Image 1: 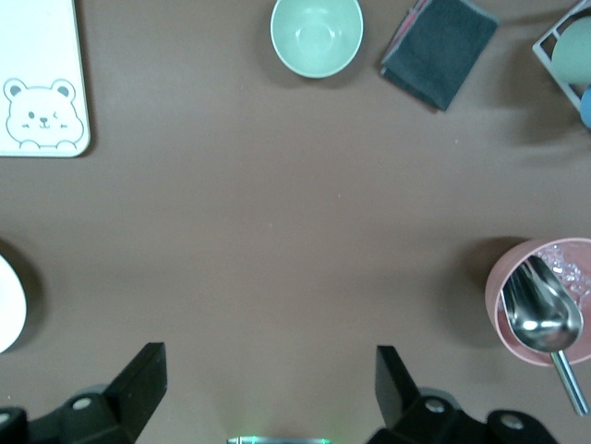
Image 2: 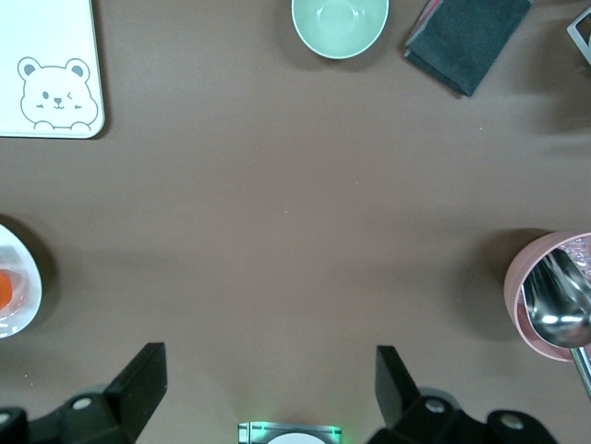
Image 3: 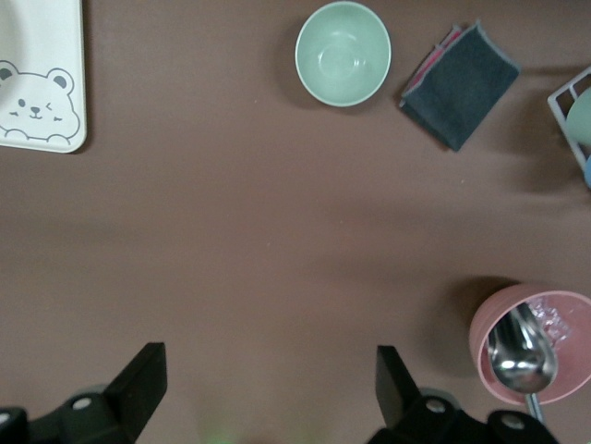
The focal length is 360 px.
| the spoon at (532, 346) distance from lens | 56.0 cm |
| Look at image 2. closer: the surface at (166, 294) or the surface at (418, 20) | the surface at (418, 20) |
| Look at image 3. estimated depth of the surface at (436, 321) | 61.4 cm |
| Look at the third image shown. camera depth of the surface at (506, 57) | 48.9 cm |
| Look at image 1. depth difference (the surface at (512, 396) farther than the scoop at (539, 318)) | 10.7 cm |
